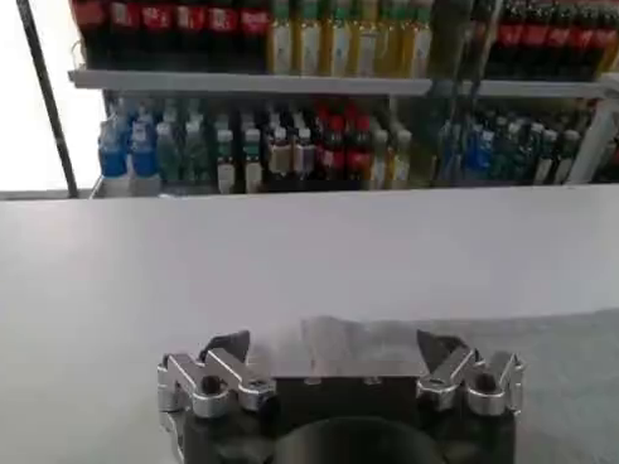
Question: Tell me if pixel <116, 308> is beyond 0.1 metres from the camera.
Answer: Yep

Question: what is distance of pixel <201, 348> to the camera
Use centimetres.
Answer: It's 22.5 centimetres away.

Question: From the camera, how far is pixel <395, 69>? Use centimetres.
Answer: Its depth is about 110.0 centimetres.

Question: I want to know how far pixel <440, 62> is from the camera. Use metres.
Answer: 1.072 metres, roughly.

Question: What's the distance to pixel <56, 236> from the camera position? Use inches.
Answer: Depth: 11.8 inches.

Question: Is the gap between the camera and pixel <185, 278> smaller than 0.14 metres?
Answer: Nope

